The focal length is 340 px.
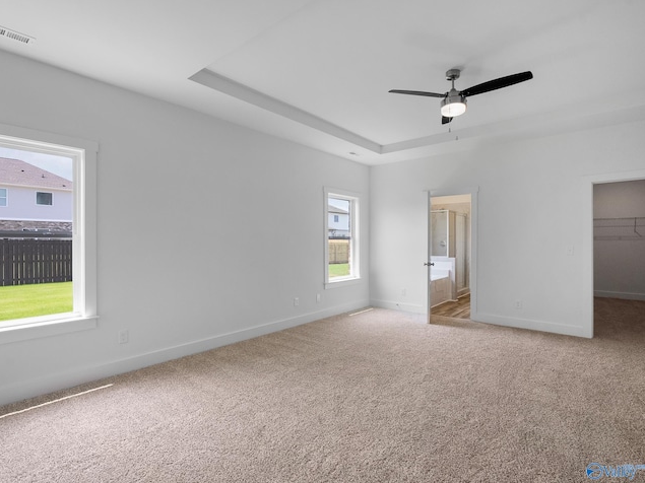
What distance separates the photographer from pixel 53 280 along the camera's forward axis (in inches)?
118

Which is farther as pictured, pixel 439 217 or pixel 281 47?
pixel 439 217

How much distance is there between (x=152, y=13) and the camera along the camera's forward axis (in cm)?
218

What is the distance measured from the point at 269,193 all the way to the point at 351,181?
1.92 m

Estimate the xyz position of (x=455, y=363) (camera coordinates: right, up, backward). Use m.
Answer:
(1.35, -1.24, -3.47)

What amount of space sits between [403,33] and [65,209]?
3173 millimetres

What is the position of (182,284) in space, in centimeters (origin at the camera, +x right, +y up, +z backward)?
(-149, -46, -366)

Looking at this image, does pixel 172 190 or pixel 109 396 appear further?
pixel 172 190

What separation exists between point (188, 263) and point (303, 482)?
2568 mm

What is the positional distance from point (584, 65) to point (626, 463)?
3.05m

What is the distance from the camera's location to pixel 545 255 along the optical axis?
4.68 m

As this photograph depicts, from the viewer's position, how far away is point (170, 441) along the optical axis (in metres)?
2.14

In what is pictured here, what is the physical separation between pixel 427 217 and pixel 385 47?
9.93 feet

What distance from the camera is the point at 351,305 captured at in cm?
602

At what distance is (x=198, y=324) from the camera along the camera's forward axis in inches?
150

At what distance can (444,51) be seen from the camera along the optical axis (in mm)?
2795

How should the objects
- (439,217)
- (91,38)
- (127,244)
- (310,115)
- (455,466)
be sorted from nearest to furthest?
(455,466) → (91,38) → (127,244) → (310,115) → (439,217)

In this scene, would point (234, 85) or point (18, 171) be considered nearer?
point (18, 171)

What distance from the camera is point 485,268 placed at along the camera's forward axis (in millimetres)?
5176

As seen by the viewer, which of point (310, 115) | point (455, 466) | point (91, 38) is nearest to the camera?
point (455, 466)

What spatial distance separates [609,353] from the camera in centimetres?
373

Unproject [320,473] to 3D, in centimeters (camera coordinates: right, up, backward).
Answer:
(-1, -125, -184)

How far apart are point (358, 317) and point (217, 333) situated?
2.35 metres
